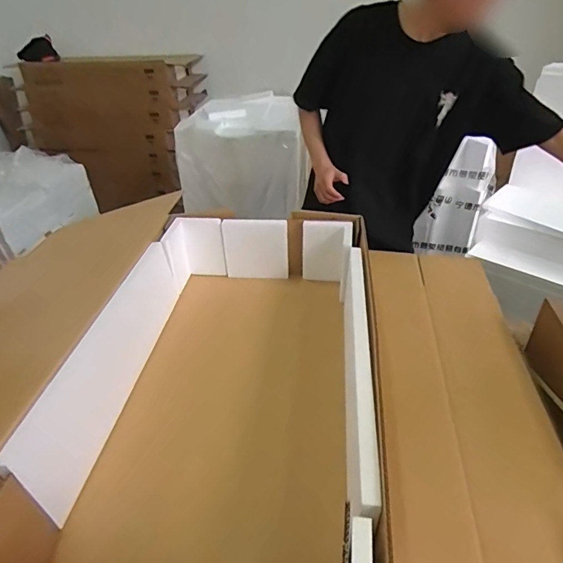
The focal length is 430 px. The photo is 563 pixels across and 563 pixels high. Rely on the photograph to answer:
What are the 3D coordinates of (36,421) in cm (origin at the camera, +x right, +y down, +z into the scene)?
(-34.6, 19.8, 60.9)

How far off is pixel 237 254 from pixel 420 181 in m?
0.571

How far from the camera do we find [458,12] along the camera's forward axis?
38.13 inches

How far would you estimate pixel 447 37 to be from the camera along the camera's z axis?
39.86 inches

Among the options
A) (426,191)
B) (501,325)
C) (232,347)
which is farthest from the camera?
(426,191)

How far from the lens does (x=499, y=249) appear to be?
182.4cm

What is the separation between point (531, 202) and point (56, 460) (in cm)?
216.2

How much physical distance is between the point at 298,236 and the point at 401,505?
2.166 feet

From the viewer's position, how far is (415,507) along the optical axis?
626mm

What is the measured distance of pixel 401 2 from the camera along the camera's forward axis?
1016 mm

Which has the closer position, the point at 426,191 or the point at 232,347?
the point at 232,347

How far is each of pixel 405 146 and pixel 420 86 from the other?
0.513ft

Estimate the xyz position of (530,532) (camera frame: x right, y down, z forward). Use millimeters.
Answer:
(353, 355, 611)

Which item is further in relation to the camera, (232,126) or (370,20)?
(232,126)

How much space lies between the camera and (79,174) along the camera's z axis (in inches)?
81.71

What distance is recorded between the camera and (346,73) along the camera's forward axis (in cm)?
116.4

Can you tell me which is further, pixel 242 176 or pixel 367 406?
pixel 242 176

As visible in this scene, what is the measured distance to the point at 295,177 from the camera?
173.4 centimetres

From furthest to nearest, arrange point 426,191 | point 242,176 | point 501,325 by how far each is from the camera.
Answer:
point 242,176 → point 426,191 → point 501,325

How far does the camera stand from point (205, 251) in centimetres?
113.6

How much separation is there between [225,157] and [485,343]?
1215 millimetres

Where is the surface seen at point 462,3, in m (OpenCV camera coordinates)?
(0.399, -0.615, 0.952)

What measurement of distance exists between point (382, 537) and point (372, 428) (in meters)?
0.131
